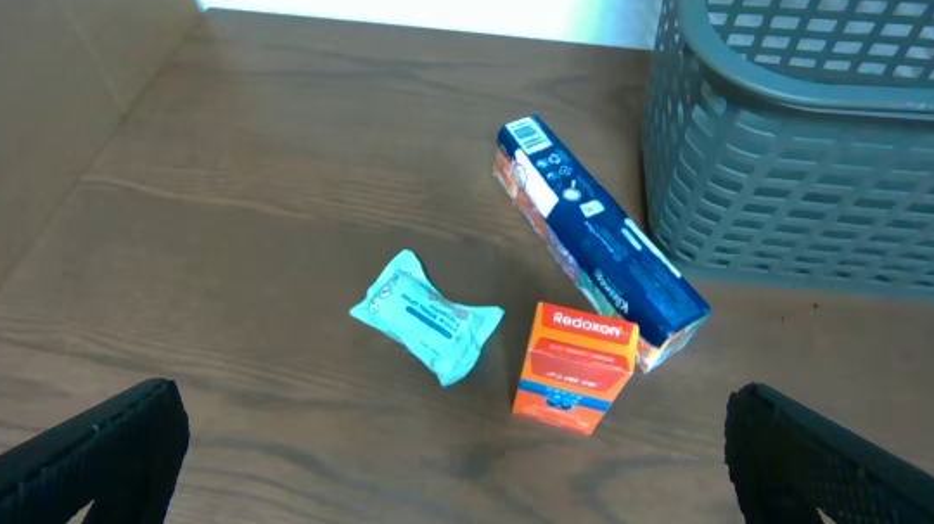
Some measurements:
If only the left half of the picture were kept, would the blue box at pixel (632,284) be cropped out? yes
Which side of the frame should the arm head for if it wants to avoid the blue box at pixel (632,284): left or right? left
